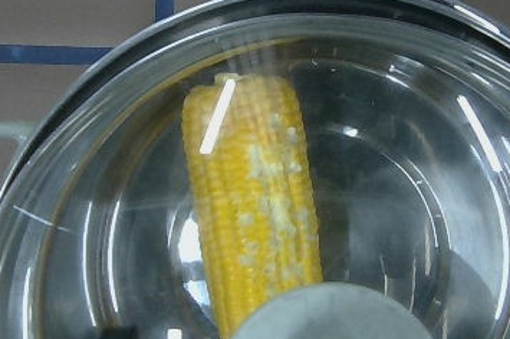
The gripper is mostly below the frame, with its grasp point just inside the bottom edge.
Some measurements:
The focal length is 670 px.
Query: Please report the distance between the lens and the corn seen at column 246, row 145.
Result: 266 mm
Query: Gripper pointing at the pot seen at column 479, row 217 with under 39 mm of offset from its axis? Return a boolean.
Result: false
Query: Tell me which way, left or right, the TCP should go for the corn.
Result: left
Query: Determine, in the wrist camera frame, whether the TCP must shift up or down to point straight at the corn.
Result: up
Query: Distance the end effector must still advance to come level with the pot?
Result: 144 mm
